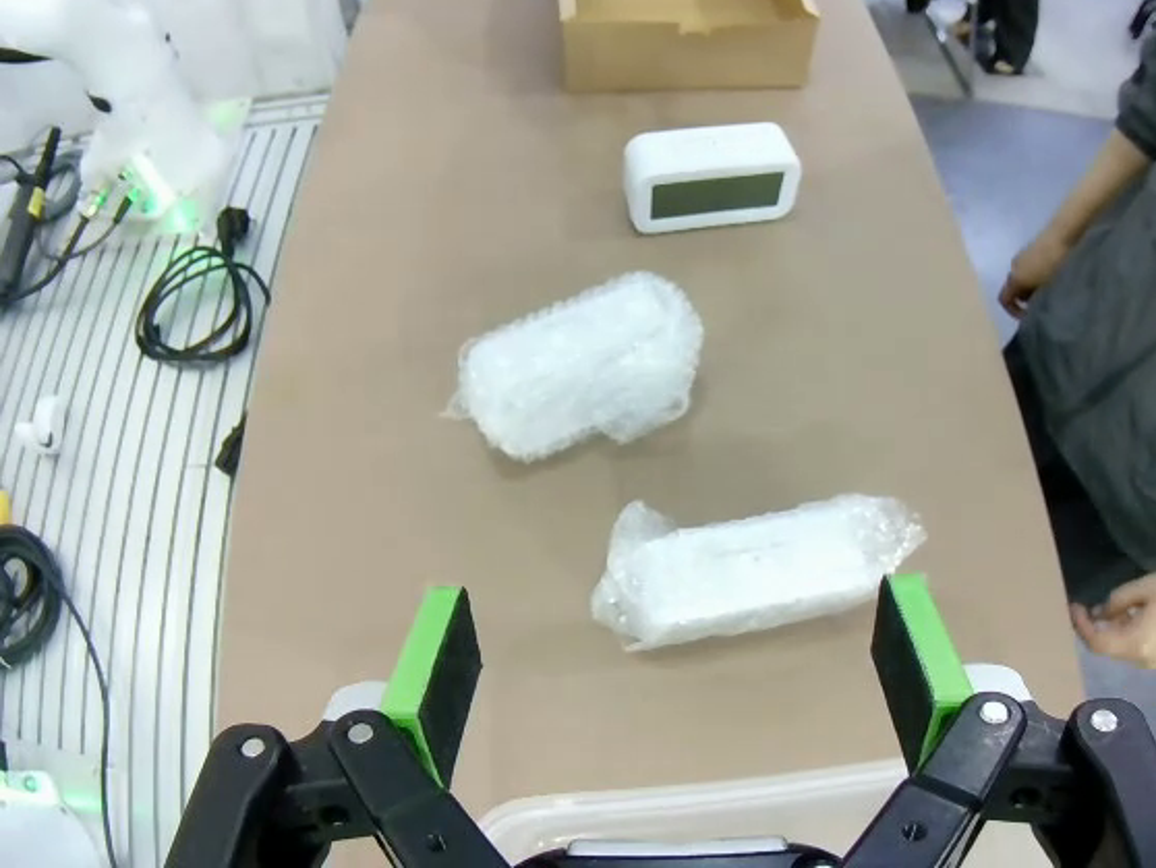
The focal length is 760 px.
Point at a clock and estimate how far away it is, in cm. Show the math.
Pixel: (711, 175)
Edge pixels: (624, 185), (801, 167)
Size in pixels = √((801 - 624)² + (185 - 167)²) = 178 px
Physical size ≈ 14.1 cm
Depth = focal length × physical size / size in pixels = 760 × 14.1 / 178 = 60.2 cm
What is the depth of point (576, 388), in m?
0.463
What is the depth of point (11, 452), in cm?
61.1
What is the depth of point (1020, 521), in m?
0.510
